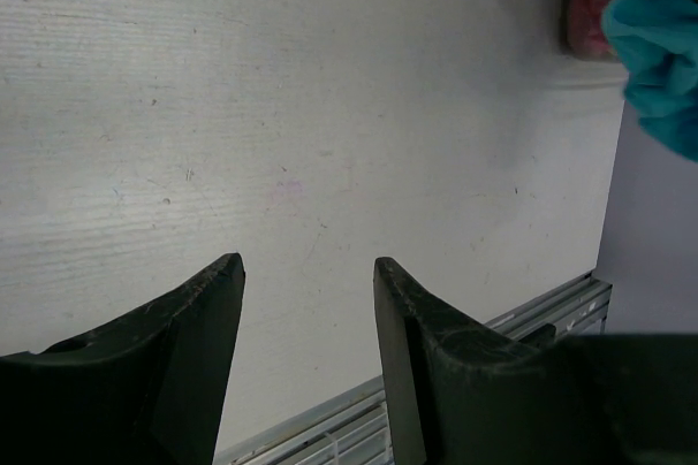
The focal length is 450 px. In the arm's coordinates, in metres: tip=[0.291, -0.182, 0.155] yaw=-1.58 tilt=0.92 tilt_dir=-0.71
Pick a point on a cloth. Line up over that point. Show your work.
Cloth: pixel (652, 31)
Going straight down, the gripper lands at: (155, 202)
Offset right in the image ≈ 0.313 m
Offset up in the image ≈ 0.104 m
Image right, in the arm's axes = (cos(yaw), sin(yaw)) = (cos(-1.58), sin(-1.58)) = (-0.009, -1.000)
Image up, in the arm's axes = (-sin(yaw), cos(yaw)) = (1.000, -0.009)
Move = offset right × image right + offset up × image up = 0.313 × (-0.009, -1.000) + 0.104 × (1.000, -0.009) = (0.101, -0.314) m
New position = tip + move = (0.291, -0.182) + (0.101, -0.314) = (0.392, -0.496) m
Distance to move = √(0.101² + (-0.314)²) = 0.330 m
Lined up to begin with (within 0.02 m)? 0.330 ≥ 0.02, so no
